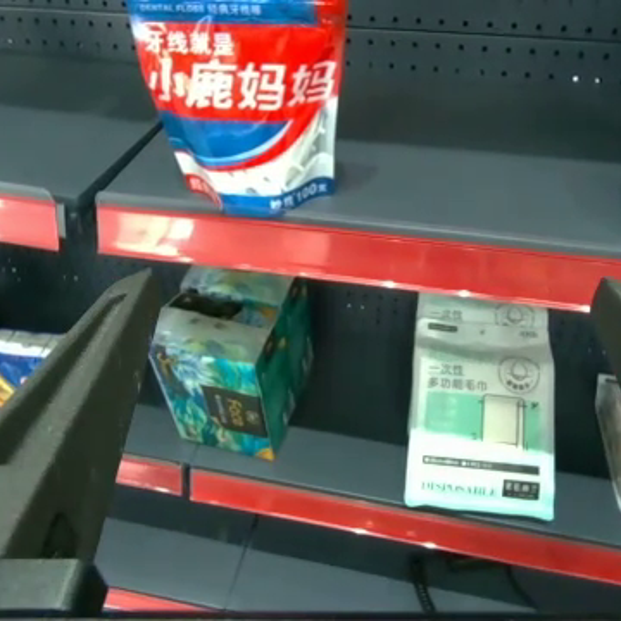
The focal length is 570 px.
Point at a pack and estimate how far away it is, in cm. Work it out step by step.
Pixel: (240, 59)
Edges: (157, 107), (337, 107)
Span in the image = 337 − 157 = 180 px
Physical span ≈ 12.3 cm
Depth = focal length × physical span / span in the image = 570 × 12.3 / 180 = 39.0 cm
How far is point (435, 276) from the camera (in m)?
0.404
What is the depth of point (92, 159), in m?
0.462
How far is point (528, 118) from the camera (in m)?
0.537
